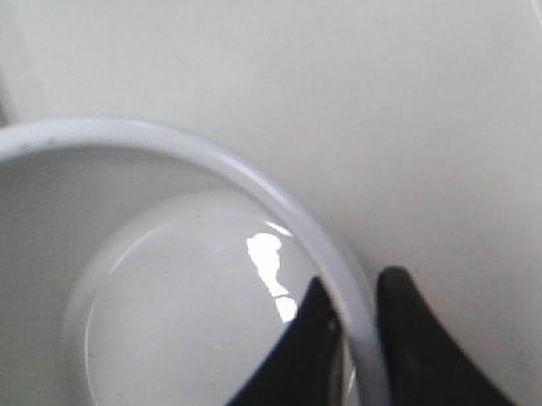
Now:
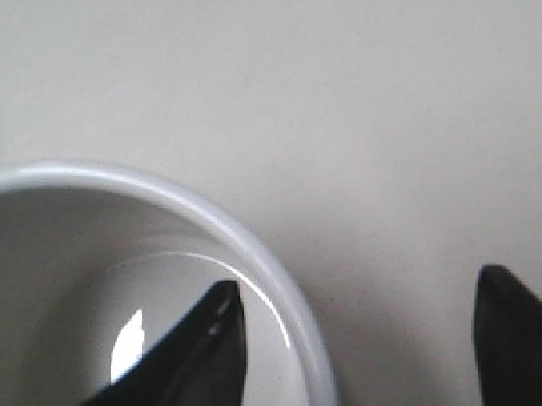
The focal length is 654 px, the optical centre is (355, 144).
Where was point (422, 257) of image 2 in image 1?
[386, 137]
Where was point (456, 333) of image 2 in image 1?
[415, 192]
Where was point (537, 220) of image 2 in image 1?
[469, 103]
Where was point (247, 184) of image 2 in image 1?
[242, 89]
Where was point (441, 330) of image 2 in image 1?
[404, 191]
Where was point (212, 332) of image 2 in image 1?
on the gripper
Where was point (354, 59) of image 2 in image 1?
out of view
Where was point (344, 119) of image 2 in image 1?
[315, 31]
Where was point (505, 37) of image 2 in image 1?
out of view
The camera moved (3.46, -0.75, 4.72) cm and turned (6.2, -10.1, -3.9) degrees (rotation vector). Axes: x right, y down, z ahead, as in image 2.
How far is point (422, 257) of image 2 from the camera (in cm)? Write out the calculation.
Match in image 1: (386, 137)
Lens distortion: small
Corrected for the turn = (386, 137) rotated by (-6.2, 10.1, 3.9) degrees = (502, 215)
Disparity in x = 502 − 422 = 80 px
Pixels from centre = 502 − 355 = 147 px
Depth = (focal length × move right − pixels from centre × move ahead) / disparity = (654 × 3.46 − 147 × 4.72) / 80 = (2262.84 − 693.84) / 80 = 1569 / 80 = 19.6 cm
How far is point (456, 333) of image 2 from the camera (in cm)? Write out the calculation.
Match in image 1: (415, 192)
Lens distortion: small
Corrected for the turn = (415, 192) rotated by (-6.2, 10.1, 3.9) degrees = (530, 275)
Disparity in x = 530 − 456 = 74 px
Pixels from centre = 530 − 355 = 175 px
Depth = (focal length × move right − pixels from centre × move ahead) / disparity = (654 × 3.46 − 175 × 4.72) / 74 = (2262.84 − 826) / 74 = 1436.84 / 74 = 19.4 cm
